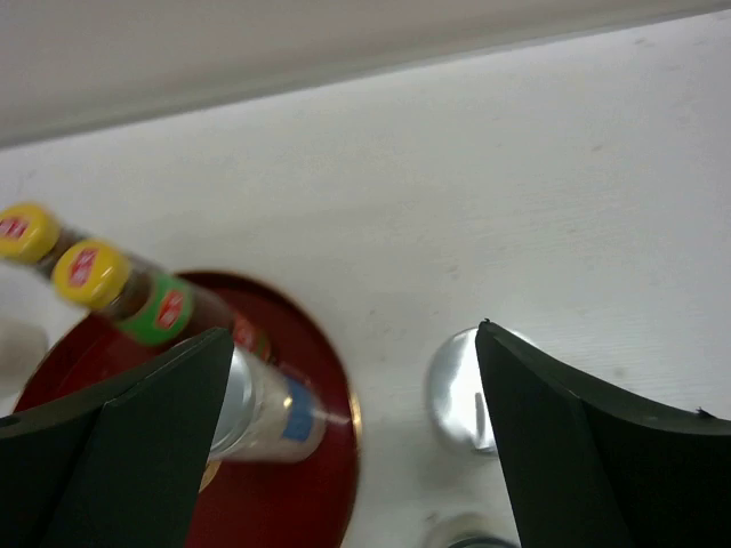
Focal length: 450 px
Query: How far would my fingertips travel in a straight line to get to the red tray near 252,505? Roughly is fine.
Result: 25 cm.
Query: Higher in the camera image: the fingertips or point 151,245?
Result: Point 151,245.
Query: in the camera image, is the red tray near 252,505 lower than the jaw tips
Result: Yes.
